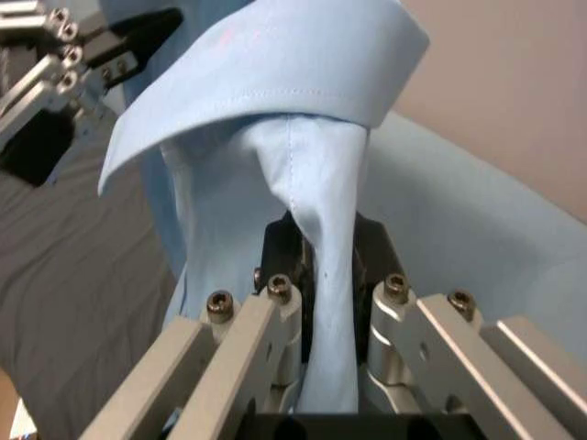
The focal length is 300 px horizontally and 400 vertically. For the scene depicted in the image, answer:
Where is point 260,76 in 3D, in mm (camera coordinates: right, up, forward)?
(-11, 41, 113)

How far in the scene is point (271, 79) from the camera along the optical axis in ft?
0.365

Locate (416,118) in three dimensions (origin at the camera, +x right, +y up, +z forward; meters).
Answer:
(0.271, 0.161, 0.634)

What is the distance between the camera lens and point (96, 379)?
556mm

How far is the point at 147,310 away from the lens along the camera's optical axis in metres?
0.637

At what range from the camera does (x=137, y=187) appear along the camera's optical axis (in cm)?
81.6

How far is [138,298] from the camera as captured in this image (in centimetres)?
64.9

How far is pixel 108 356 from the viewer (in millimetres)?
582

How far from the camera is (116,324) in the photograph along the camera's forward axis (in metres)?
0.617

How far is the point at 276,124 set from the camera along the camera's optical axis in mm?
112

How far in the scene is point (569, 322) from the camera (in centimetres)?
46.8

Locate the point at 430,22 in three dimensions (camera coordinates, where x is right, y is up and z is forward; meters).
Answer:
(0.258, 0.270, 0.542)

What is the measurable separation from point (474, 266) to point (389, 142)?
0.243 m
